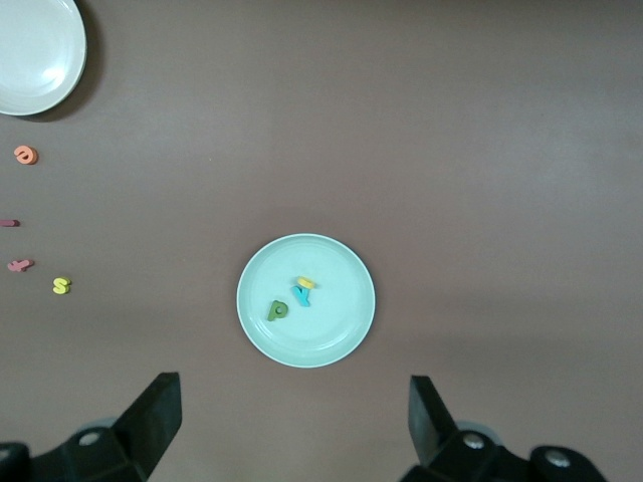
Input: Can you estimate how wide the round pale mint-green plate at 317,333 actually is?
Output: 0.198 metres
